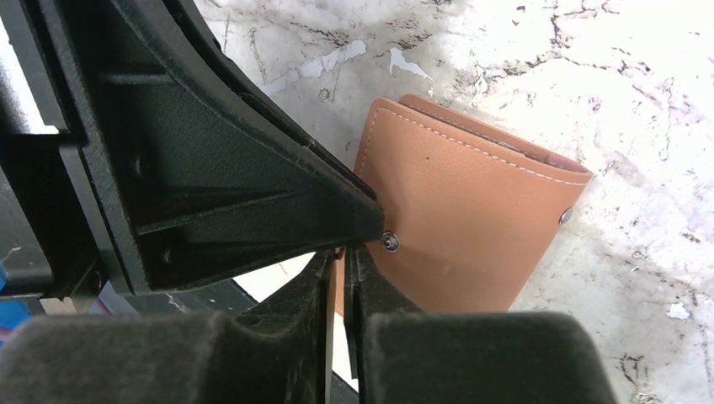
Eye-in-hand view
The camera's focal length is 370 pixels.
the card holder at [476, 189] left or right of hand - Right.
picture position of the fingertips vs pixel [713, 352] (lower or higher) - Higher.
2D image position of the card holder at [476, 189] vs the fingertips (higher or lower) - Higher.
